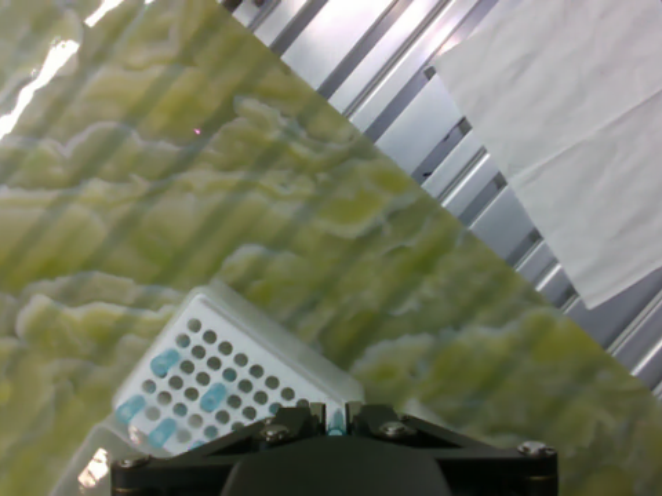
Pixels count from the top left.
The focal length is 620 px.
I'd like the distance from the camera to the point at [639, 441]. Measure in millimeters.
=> The range from the camera to the point at [639, 441] is 392 mm.
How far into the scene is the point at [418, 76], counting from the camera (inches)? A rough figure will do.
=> From where the picture was taken, the point at [418, 76] is about 15 in away.
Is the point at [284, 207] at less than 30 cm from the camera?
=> No.
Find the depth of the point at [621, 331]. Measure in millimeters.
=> The camera sees the point at [621, 331] at a depth of 391 mm.
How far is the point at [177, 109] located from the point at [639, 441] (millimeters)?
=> Straight-line distance, the point at [177, 109] to the point at [639, 441]: 358 mm.
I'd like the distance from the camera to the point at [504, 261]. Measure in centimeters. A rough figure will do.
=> The z-distance from the camera to the point at [504, 261] is 39 cm.
